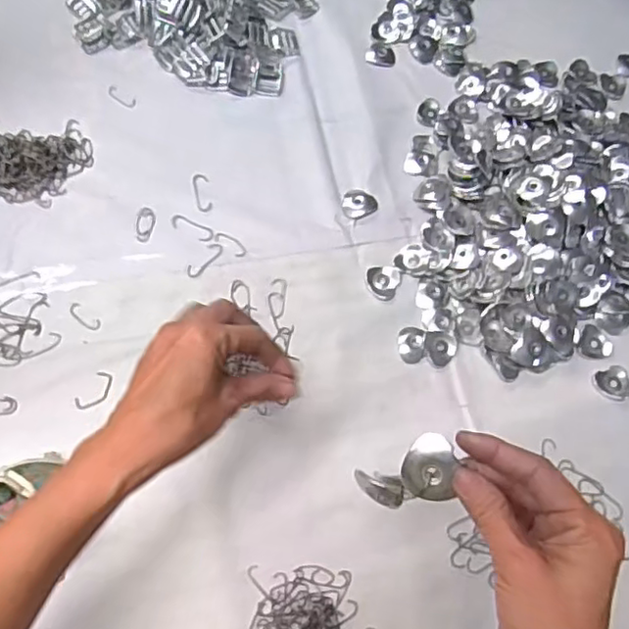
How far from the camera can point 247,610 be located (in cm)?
51.8

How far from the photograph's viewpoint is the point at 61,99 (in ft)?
2.224

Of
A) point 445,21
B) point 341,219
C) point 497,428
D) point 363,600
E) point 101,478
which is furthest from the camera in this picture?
point 445,21

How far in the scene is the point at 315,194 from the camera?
0.659 meters

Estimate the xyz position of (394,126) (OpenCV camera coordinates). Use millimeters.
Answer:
(89, -209, 694)

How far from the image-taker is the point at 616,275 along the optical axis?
0.625 m

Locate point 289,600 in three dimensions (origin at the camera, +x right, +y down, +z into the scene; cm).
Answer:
(-2.1, 23.9, 52.1)

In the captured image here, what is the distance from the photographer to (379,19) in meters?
0.732

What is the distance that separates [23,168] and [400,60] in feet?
1.428

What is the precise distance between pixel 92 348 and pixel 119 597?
219 mm

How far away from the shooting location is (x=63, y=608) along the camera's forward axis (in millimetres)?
504

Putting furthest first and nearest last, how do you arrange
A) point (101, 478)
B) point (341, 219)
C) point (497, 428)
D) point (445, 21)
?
1. point (445, 21)
2. point (341, 219)
3. point (497, 428)
4. point (101, 478)

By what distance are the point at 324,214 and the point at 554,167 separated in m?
0.233

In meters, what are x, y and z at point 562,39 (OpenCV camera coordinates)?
(0.299, -0.331, 0.753)

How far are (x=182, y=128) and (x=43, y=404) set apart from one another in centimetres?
32.1

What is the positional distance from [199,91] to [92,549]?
479 millimetres

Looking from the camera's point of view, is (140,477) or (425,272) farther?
(425,272)

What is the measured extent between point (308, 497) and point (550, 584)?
0.298 m

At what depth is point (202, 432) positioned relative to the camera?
34.9cm

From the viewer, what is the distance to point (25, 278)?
1.973ft

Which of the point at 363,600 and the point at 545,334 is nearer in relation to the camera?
the point at 363,600

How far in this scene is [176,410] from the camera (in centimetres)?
33.6

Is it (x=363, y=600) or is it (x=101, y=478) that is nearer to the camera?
(x=101, y=478)
